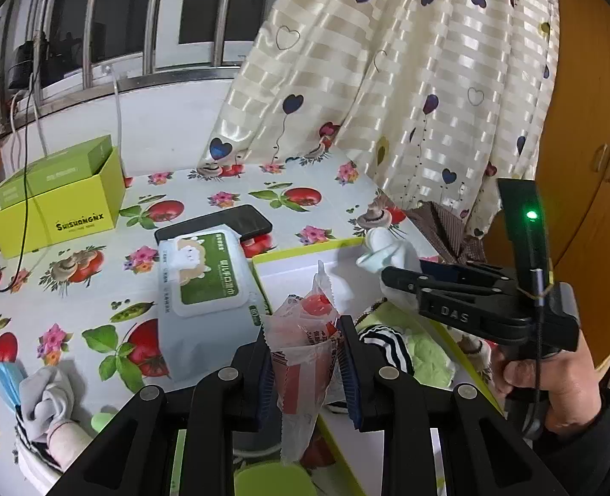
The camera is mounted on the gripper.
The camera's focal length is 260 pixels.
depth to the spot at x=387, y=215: 40.9 cm
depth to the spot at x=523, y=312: 11.6 cm
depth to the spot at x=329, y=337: 9.8 cm
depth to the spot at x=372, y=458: 16.0 cm
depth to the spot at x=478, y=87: 48.2 cm
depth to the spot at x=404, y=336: 22.0 cm
